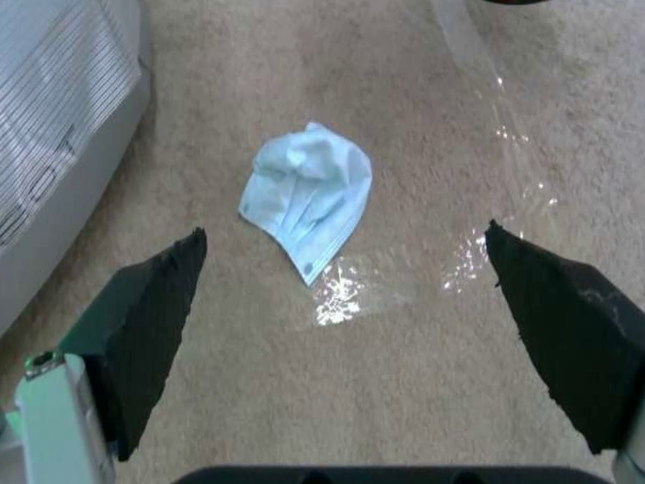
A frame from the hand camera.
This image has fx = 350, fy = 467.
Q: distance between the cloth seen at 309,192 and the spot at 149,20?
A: About 287 mm.
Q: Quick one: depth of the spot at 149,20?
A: Maybe 417 mm.
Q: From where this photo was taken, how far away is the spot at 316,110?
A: Approximately 360 mm.
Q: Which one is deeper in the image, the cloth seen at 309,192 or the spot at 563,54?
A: The spot at 563,54.
